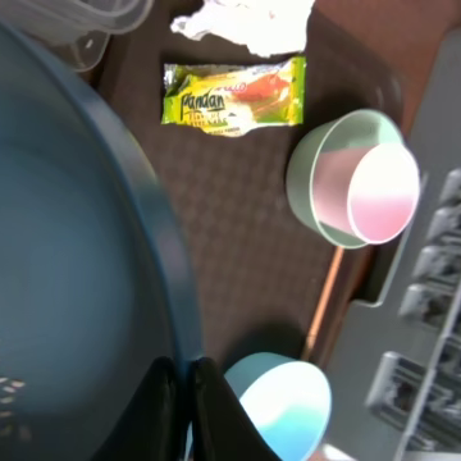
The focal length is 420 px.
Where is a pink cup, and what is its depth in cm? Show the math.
Pixel: (368, 177)
Endpoints: (313, 194), (419, 194)
Span in the image = 419 - 313 = 106 px
True span ≈ 8.4 cm
Distance = focal length × true span / span in the image = 420 × 8.4 / 106 = 33.3 cm
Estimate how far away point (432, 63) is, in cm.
44.8
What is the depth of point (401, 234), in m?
0.43
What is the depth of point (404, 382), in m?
0.39
